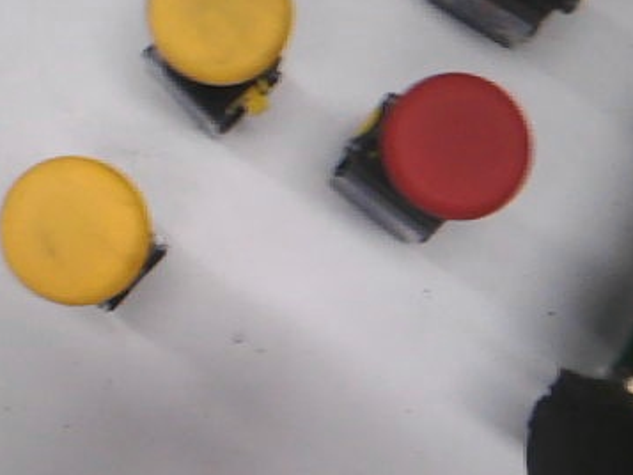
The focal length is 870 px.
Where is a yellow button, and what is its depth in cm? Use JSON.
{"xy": [218, 0], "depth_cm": 22.1}
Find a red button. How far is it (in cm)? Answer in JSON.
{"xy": [456, 151], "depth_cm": 22.0}
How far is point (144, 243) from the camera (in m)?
0.217
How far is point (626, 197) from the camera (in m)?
0.296
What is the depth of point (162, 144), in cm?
29.1
